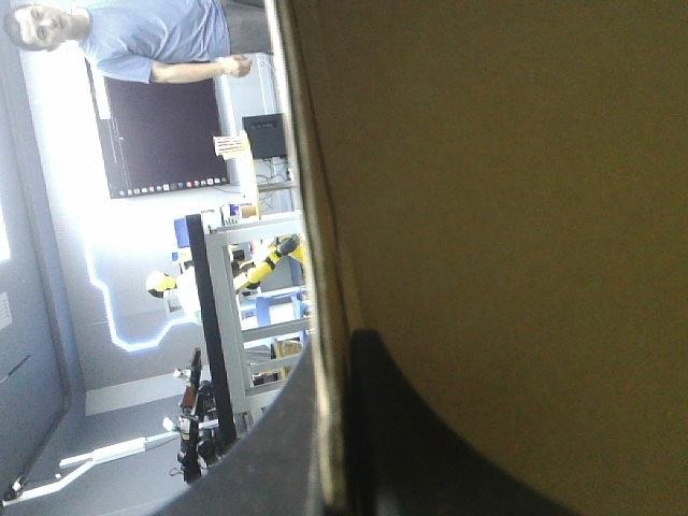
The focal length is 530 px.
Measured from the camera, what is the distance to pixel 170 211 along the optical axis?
5.466 metres

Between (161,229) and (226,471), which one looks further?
(161,229)

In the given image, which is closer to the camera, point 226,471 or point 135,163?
point 226,471

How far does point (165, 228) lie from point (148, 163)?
67.1 cm

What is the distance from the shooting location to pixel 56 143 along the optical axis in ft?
17.128

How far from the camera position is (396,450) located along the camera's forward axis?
0.237 feet

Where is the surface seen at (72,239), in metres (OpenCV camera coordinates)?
(-2.677, 0.076, 5.375)

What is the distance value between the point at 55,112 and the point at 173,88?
1.133m

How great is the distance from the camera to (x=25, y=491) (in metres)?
2.244

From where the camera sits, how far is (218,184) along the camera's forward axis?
18.029 ft

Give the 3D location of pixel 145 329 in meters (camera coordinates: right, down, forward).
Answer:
(-2.045, 1.034, 5.636)

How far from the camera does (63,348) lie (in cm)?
531.1

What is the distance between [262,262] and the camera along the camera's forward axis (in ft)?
10.703

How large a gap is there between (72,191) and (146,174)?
726 millimetres

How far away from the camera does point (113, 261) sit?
5.475 m

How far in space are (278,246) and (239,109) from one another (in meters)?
2.719

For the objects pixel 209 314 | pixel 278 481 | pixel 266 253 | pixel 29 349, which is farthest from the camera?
pixel 29 349
